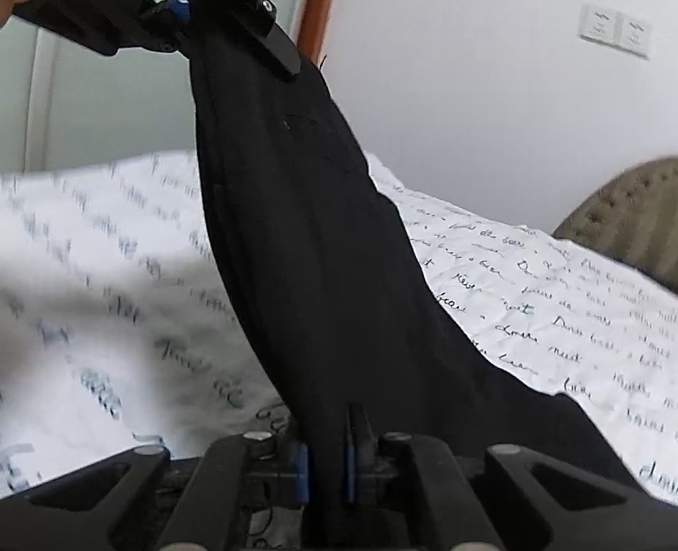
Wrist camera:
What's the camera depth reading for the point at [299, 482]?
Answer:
About 9.4 cm.
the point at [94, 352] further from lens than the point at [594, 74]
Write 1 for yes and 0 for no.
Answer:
0
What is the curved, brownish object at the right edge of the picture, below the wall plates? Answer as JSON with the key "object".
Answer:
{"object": "tufted headboard"}
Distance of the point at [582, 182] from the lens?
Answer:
About 105.4 cm.
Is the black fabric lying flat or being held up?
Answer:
Held up
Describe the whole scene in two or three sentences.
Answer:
A black piece of fabric, possibly a garment, is stretched upwards over a bed covered in white bedding printed with dark handwriting-style script. Black gripper jaws are at the bottom of the view, and another black gripper device is at the top left. Behind the bed are a plain pale wall with two switch or socket plates, a curved tufted headboard and pale green panels.
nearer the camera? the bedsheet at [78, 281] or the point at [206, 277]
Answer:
The bedsheet at [78, 281].
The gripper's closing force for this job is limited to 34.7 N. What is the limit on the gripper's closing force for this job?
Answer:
The closing force is limited to 34.7 N.
